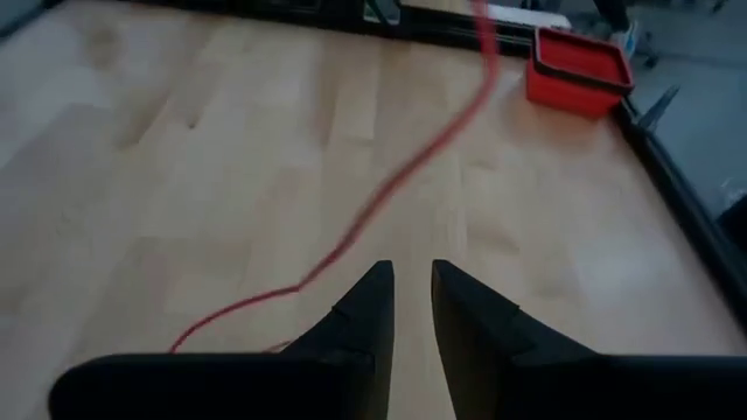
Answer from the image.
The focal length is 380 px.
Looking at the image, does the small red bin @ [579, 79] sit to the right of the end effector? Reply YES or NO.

YES

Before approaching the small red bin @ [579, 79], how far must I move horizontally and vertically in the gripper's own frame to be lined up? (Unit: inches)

8.5 inches right, 1.8 inches up

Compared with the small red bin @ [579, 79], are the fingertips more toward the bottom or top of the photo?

Bottom

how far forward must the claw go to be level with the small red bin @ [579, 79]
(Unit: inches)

Around 13.9 inches

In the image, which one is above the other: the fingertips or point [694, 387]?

The fingertips

